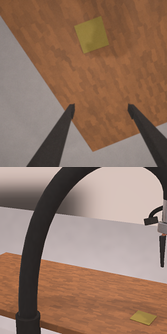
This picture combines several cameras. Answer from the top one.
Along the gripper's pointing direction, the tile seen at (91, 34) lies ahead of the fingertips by 238 mm.
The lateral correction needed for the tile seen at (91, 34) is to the left.
